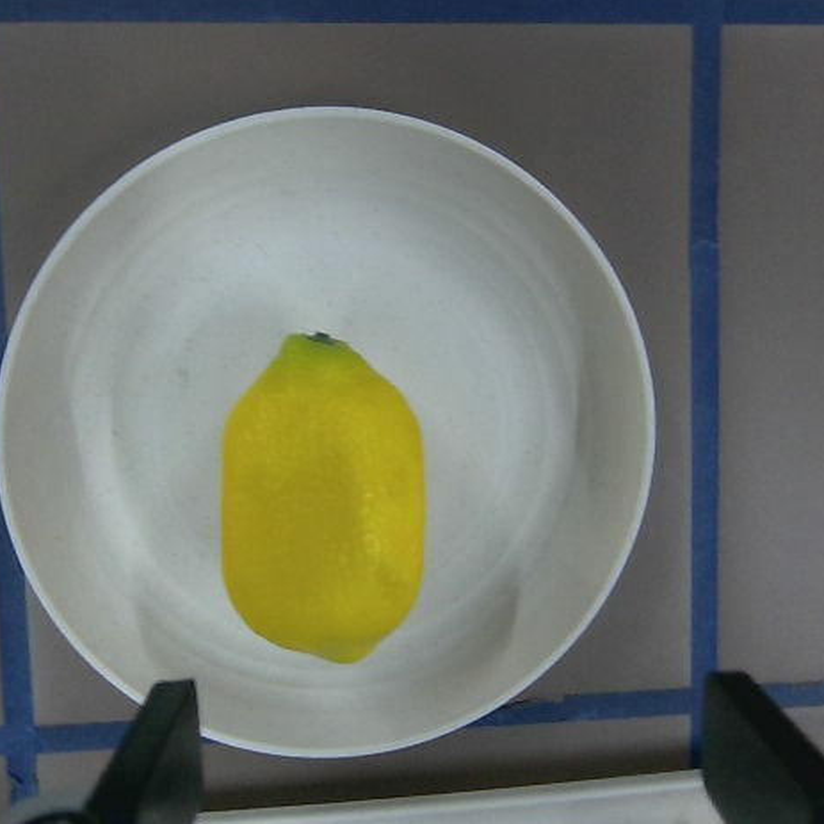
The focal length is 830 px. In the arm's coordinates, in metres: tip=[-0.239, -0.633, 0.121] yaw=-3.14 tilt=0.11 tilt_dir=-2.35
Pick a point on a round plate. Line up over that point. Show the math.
Round plate: at (522, 292)
Where the gripper would land: (412, 606)
Gap right in the image ≈ 0.042 m
Gap up in the image ≈ 0.086 m
Image right, in the arm's axes = (cos(yaw), sin(yaw)) = (cos(-3.14), sin(-3.14)) = (-1.000, -0.002)
Image up, in the arm's axes = (-sin(yaw), cos(yaw)) = (0.002, -1.000)
Move = gap right * image right + gap up * image up = 0.042 * (-1.000, -0.002) + 0.086 * (0.002, -1.000) = (-0.042, -0.086) m
New position = tip + move = (-0.239, -0.633) + (-0.042, -0.086) = (-0.281, -0.719) m
Length of the move = sqrt((-0.042)^2 + (-0.086)^2) = 0.096 m
Lined up before moving (within 0.02 m)? 0.096 >= 0.02, so no
